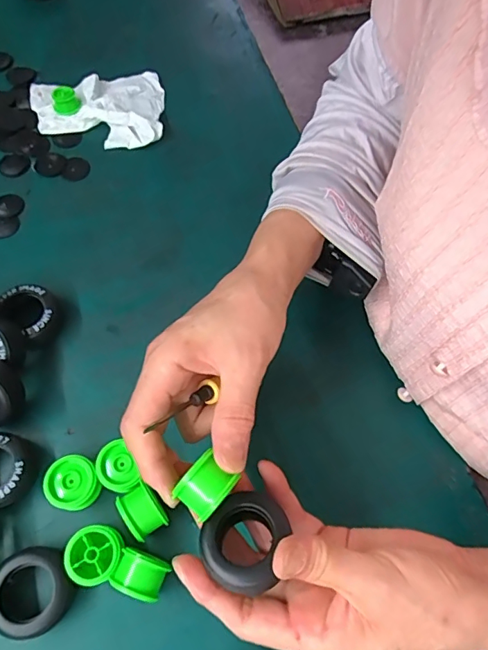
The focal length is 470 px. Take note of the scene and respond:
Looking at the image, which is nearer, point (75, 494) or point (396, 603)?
point (396, 603)

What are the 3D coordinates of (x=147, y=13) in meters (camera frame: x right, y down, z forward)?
(-0.110, -0.356, 0.539)

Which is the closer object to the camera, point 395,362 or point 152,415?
point 152,415

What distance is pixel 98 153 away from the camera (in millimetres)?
458

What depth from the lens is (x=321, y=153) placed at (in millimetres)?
351

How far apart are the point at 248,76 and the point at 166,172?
0.157 metres

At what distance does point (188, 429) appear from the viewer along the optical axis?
0.950 feet

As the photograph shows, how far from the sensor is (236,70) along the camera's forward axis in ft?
1.693

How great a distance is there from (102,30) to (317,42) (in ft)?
3.962

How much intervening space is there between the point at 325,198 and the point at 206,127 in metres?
0.212

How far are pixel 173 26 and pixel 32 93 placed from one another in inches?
7.10

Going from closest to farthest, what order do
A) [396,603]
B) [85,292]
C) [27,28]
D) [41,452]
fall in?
[396,603] → [41,452] → [85,292] → [27,28]

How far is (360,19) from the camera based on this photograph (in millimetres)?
1538

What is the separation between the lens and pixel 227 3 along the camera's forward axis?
555mm

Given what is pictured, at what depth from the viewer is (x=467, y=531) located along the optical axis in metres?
0.330

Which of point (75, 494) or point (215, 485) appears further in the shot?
point (75, 494)

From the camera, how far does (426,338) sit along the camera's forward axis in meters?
0.287

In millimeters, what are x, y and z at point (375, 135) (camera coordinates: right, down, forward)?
(99, -143, 355)

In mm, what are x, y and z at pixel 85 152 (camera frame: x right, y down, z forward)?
(-154, -167, 458)

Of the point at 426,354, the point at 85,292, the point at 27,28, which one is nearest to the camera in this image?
the point at 426,354

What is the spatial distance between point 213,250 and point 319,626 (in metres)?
0.291

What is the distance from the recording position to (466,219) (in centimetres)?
23.1

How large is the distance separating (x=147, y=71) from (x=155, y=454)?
1.375 feet
